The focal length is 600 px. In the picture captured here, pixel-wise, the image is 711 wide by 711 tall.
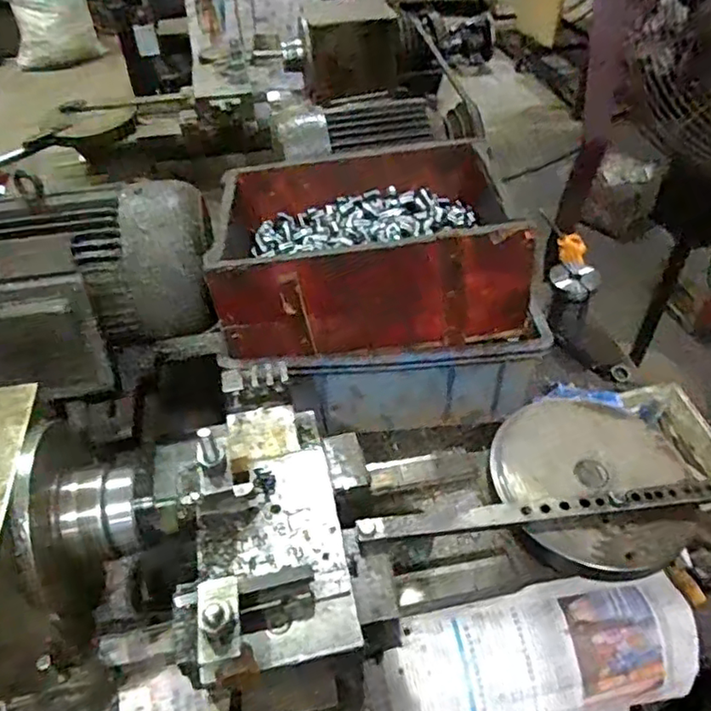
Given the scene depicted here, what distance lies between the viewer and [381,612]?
501 mm

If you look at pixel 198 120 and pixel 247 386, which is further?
pixel 198 120

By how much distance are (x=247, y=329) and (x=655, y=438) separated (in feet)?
1.499

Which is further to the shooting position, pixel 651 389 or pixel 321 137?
pixel 321 137

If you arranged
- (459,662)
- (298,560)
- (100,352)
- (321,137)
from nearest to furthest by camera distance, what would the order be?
1. (298,560)
2. (459,662)
3. (100,352)
4. (321,137)

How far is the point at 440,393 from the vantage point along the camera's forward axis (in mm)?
785

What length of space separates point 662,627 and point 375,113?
81.3cm

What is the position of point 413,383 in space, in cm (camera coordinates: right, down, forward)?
(7.5, 3.6, 78.0)

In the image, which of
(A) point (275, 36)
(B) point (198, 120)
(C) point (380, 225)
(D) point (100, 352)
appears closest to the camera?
(D) point (100, 352)

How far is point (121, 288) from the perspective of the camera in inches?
26.11

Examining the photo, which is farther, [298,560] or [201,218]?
[201,218]

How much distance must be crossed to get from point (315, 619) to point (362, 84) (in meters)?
1.097

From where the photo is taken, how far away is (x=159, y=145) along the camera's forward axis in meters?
1.225

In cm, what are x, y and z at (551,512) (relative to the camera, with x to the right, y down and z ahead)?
(17.6, 14.1, 54.3)

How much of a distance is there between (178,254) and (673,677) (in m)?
0.671

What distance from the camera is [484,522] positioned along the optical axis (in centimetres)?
54.0

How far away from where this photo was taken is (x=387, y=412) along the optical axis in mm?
793

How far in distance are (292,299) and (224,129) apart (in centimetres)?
69.1

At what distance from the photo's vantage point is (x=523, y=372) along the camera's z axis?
0.879 metres

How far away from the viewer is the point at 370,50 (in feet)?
4.019

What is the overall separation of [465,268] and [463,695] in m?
0.420

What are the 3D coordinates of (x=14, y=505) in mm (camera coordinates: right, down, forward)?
(-225, 99, 399)

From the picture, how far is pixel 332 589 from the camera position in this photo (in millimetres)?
447
